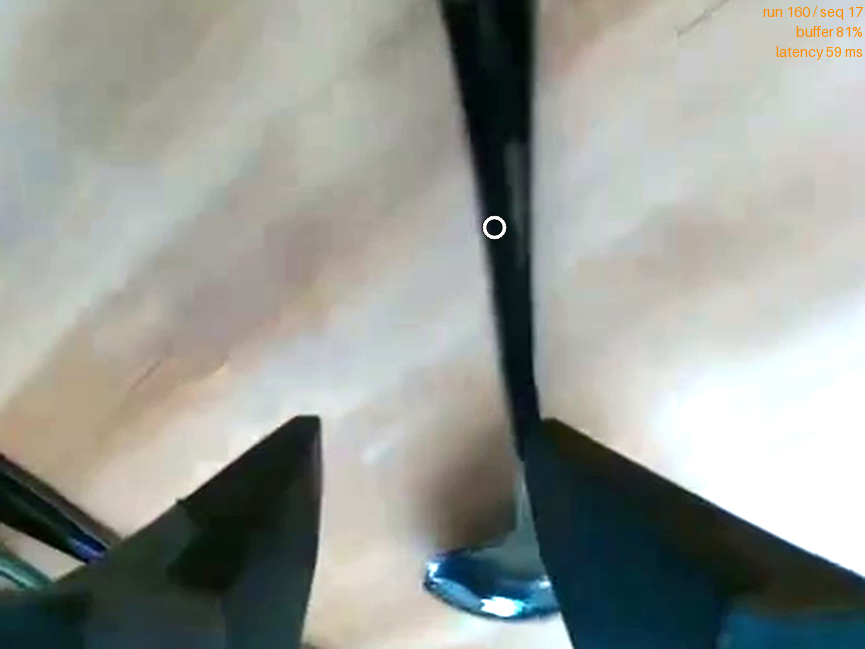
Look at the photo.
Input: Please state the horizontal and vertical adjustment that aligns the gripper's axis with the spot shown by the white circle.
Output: Right: 8 millimeters, up: 34 millimeters.
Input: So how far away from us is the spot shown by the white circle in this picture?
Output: 100 millimeters.
